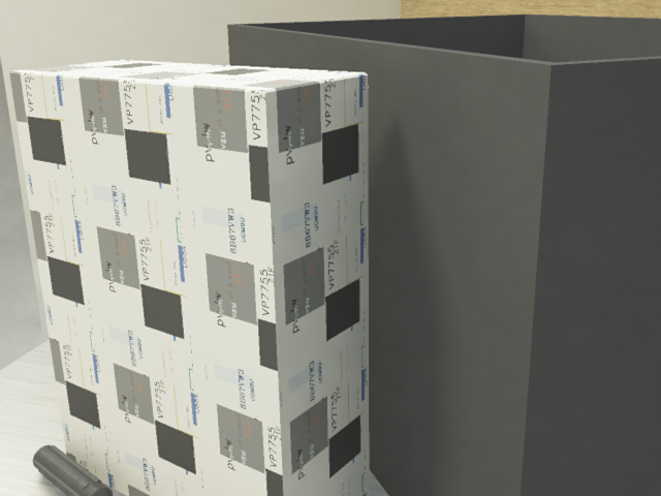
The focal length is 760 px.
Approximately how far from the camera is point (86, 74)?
12.81 inches

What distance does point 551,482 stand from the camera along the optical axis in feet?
0.90

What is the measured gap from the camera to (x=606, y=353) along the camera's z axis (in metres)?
0.26

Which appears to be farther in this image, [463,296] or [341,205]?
[341,205]

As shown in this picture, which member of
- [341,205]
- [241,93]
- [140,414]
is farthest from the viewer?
[140,414]

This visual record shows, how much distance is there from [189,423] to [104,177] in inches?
4.49

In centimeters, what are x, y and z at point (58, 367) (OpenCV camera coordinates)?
(-14.0, 6.1, 39.3)

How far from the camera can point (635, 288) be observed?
260 mm

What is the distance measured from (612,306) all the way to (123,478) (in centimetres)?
25.6

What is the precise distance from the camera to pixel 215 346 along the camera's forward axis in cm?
31.5

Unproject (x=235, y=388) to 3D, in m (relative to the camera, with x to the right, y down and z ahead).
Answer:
(-0.039, 0.058, 0.314)

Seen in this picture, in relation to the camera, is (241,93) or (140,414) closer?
(241,93)

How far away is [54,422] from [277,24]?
0.32 m

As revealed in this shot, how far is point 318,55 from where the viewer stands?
0.39 m

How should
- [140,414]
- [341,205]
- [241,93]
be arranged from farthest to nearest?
[140,414]
[341,205]
[241,93]

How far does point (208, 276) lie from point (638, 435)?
175 millimetres

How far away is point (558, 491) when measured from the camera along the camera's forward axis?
27.5 cm

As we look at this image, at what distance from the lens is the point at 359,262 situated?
33.2 cm

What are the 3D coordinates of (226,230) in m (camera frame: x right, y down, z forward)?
(-0.040, -0.007, 0.292)

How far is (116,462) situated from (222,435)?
0.09 meters

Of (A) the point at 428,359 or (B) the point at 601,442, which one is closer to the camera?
(B) the point at 601,442

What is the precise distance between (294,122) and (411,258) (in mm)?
83

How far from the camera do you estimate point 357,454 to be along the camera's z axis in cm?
36.0
